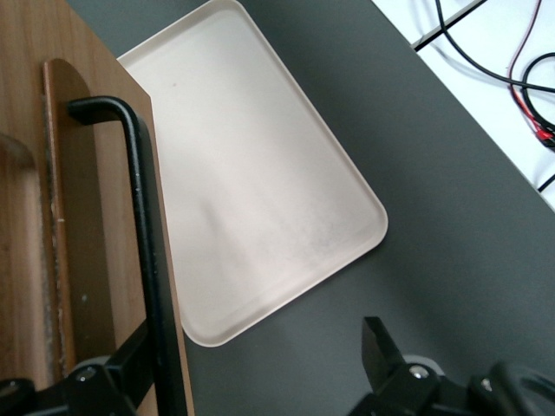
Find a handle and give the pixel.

[146, 243]

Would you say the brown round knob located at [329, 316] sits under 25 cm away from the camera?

Brown round knob not visible.

